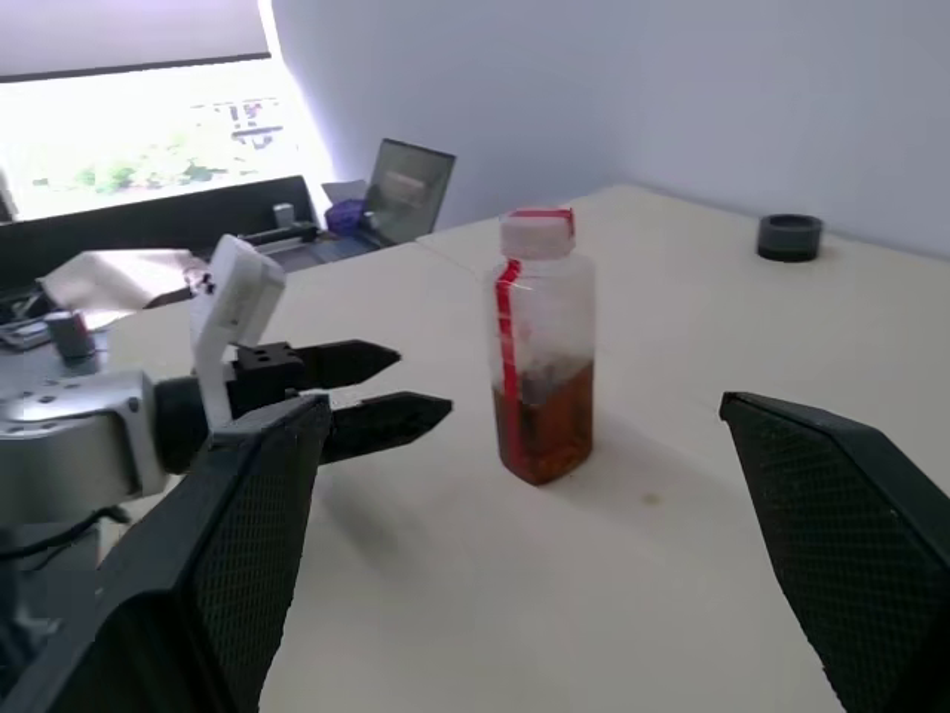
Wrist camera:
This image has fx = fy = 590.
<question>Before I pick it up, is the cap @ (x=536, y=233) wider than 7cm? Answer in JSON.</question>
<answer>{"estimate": false}</answer>
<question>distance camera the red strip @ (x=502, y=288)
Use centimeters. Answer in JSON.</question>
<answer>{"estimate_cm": 29.7}</answer>
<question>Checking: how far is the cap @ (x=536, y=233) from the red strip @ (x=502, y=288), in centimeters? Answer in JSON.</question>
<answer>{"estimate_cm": 3.2}</answer>
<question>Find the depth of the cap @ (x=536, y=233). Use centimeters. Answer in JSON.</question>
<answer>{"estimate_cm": 28.4}</answer>
